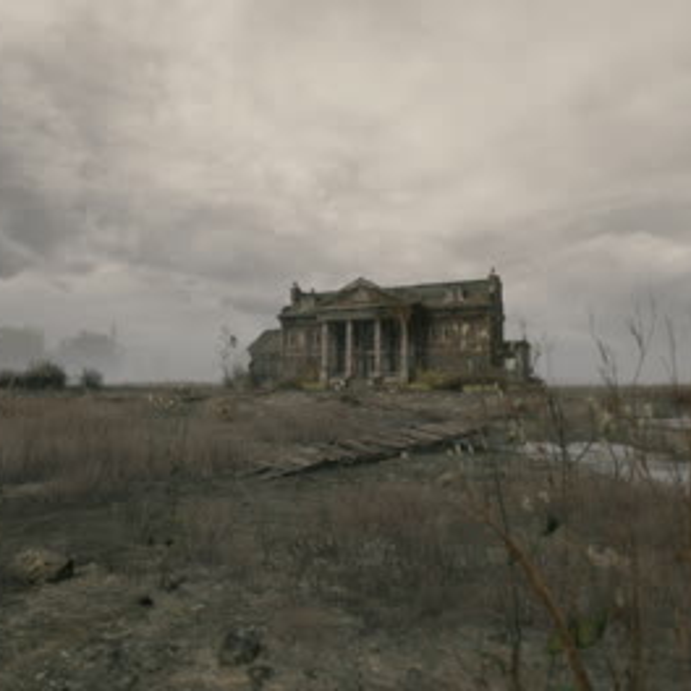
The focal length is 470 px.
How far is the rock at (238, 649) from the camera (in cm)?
250.4
